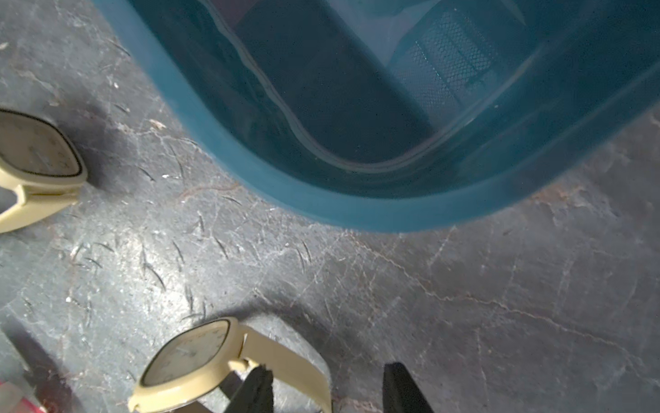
Question: In three-dimensional space, how far apart are the spot at pixel [139, 51] and the spot at pixel [94, 205]?
(A) 16.6 cm
(B) 9.9 cm
Answer: (B) 9.9 cm

Question: How much distance separates the camera from the spot at pixel [524, 76]?
(A) 7.6 cm
(B) 17.0 cm
(C) 11.4 cm
Answer: (C) 11.4 cm

Question: How far apart, point to point, are the spot at pixel [274, 58] and the spot at pixel [109, 314]?
(A) 6.8 cm
(B) 12.2 cm
Answer: (B) 12.2 cm

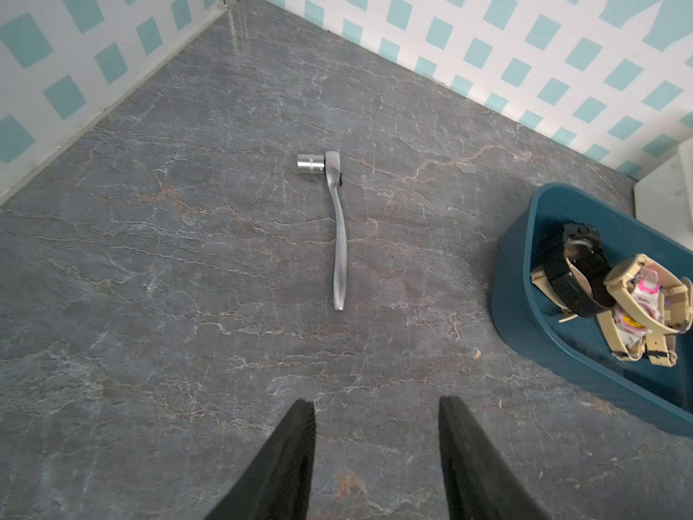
Question: In three-dimensional space, how far apart are the spot at pixel [654, 242] and the spot at pixel [691, 238]?
(A) 7.1 cm
(B) 4.8 cm
Answer: (A) 7.1 cm

Question: How much distance separates the camera from the spot at pixel [654, 242]?
(A) 15.2 cm
(B) 26.6 cm
Answer: (B) 26.6 cm

Question: How far apart, point to point, are the spot at pixel [682, 66] and the spot at pixel [600, 400]?
(A) 39.3 cm
(B) 99.2 cm
(C) 62.5 cm
Answer: (A) 39.3 cm

